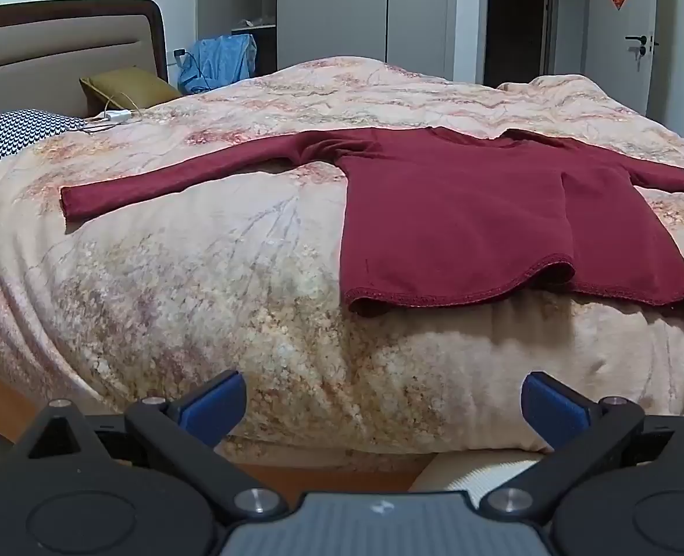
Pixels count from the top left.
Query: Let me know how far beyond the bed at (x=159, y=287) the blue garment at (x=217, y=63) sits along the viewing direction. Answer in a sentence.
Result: The difference in camera distance, the blue garment at (x=217, y=63) minus the bed at (x=159, y=287), is 85.5 inches.
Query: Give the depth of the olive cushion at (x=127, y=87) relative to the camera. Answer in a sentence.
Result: In this image, the depth of the olive cushion at (x=127, y=87) is roughly 61.2 inches.
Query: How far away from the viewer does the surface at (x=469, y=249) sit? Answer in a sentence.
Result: In camera coordinates, the surface at (x=469, y=249) has a depth of 12.2 inches.
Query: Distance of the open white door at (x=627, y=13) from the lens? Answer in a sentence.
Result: The open white door at (x=627, y=13) lies at roughly 71.2 inches from the camera.
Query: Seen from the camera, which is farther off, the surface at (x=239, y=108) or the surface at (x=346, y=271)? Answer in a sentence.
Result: For the surface at (x=239, y=108) versus the surface at (x=346, y=271), the deeper object is the surface at (x=239, y=108).
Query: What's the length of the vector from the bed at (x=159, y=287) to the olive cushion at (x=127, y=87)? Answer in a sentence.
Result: In the real scene, the bed at (x=159, y=287) and the olive cushion at (x=127, y=87) are separated by 65.1 inches, point to point.
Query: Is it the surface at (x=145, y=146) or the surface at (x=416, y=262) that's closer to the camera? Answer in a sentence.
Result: Of the surface at (x=145, y=146) and the surface at (x=416, y=262), the camera is closer to the surface at (x=416, y=262).
